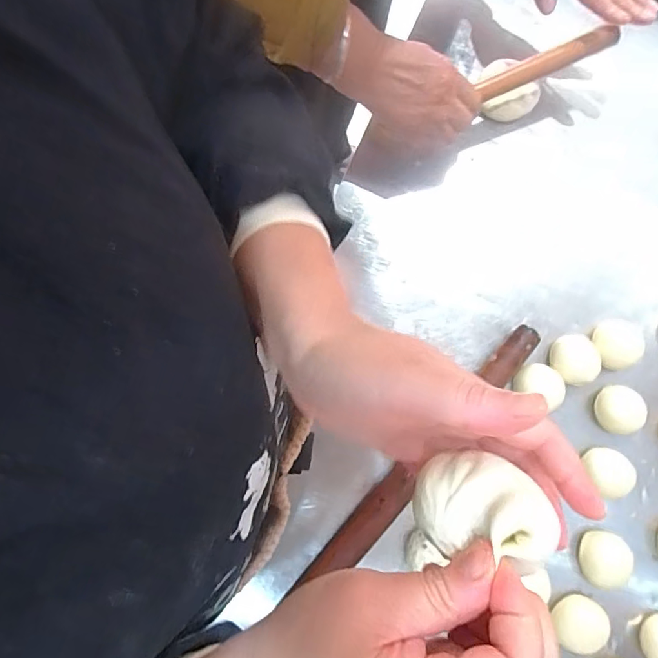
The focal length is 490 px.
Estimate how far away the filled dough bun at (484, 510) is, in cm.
19.4
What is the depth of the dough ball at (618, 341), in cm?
55.6
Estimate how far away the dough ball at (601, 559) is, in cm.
51.5
